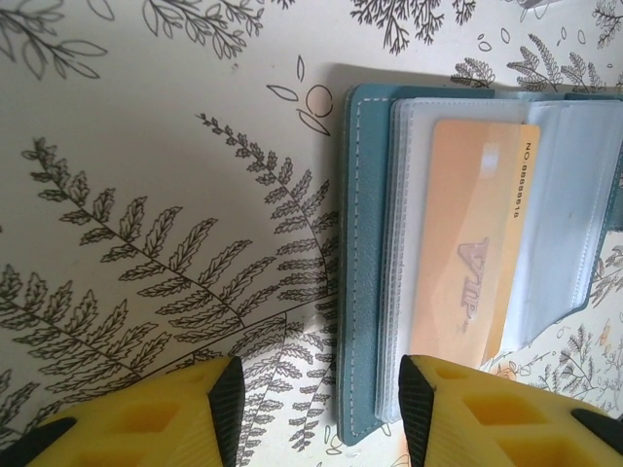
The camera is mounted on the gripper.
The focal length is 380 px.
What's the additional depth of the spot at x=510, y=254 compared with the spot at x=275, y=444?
Approx. 2.4 centimetres.
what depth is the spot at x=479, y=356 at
Approx. 13.9 centimetres.
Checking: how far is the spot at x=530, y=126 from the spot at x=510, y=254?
Approx. 4.3 centimetres.
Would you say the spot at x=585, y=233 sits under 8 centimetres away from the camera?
No.
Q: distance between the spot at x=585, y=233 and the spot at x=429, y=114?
Approx. 12.6 centimetres.
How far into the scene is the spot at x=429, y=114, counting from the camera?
Approx. 9.3 centimetres.
